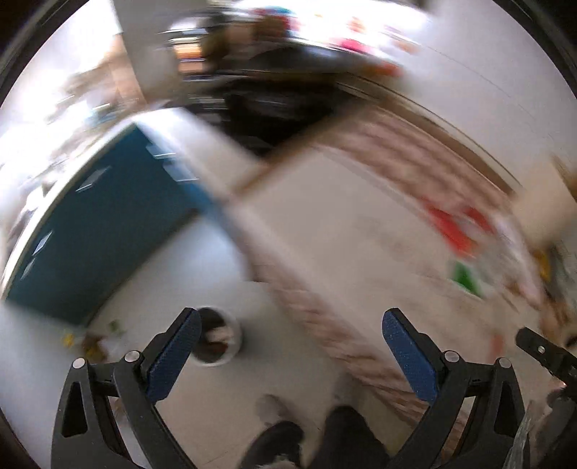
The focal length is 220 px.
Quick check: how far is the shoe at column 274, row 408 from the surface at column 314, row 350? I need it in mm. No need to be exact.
360
